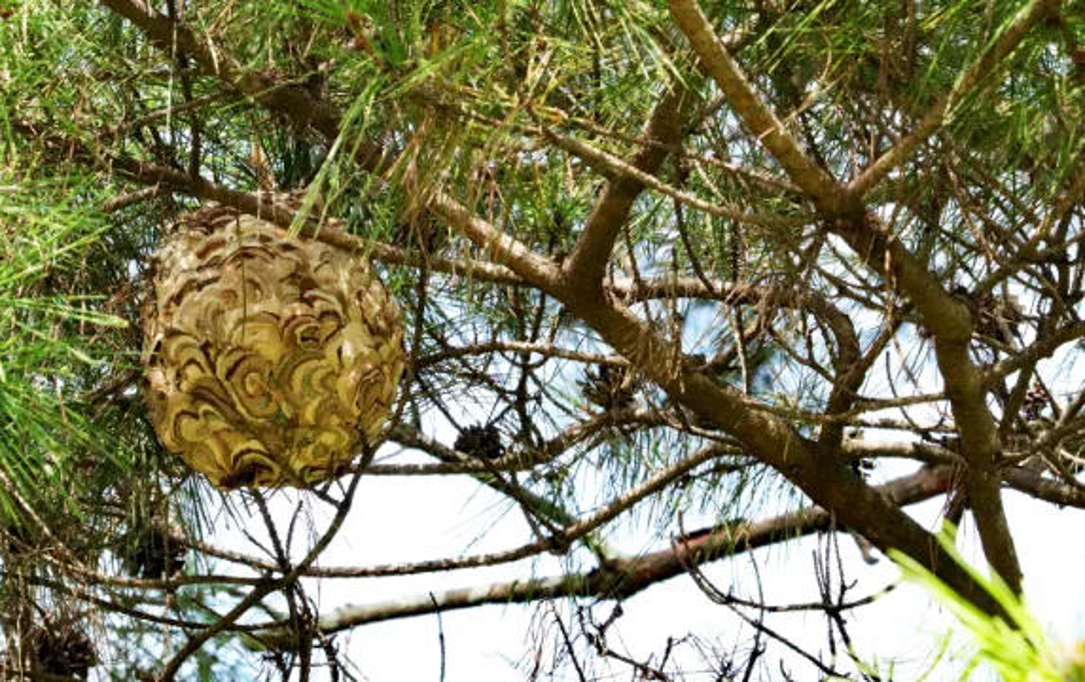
What's the z-distance of the spot at pixel (288,448) from the camera?
2.10 meters

What's the z-distance of the thick branch at pixel (631,569) from the camera?
2.71 meters

What's the z-distance of the spot at pixel (843,194) from the camera?
1.94 meters

